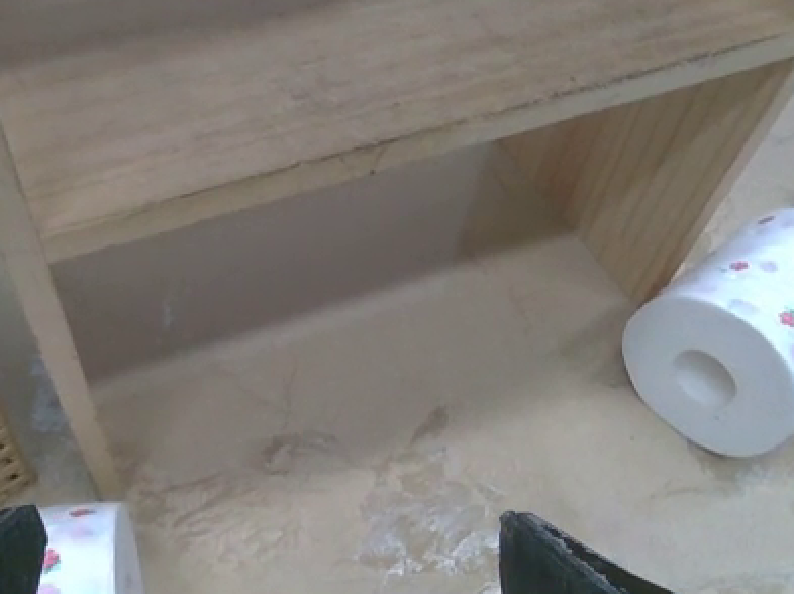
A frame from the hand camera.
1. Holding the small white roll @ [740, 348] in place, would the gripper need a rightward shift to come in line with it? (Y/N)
Y
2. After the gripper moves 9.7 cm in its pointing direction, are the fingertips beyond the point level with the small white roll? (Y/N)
N
